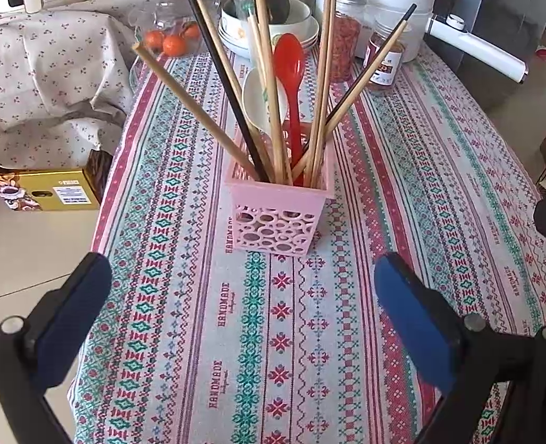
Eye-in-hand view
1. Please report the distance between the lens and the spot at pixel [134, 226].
Roughly 30.1 cm.
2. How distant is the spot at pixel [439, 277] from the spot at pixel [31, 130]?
Roughly 79.6 cm.
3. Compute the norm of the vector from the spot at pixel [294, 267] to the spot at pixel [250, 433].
Roughly 15.3 cm.
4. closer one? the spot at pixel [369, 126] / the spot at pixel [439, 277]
The spot at pixel [439, 277].
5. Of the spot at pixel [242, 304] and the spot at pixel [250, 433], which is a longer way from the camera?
The spot at pixel [242, 304].
